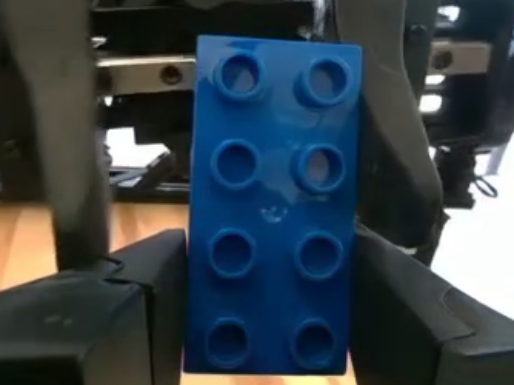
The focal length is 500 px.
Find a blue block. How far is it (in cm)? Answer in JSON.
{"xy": [274, 200], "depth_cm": 9.3}
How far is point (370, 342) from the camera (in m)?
0.071
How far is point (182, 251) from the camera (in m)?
0.090
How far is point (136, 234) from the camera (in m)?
0.560
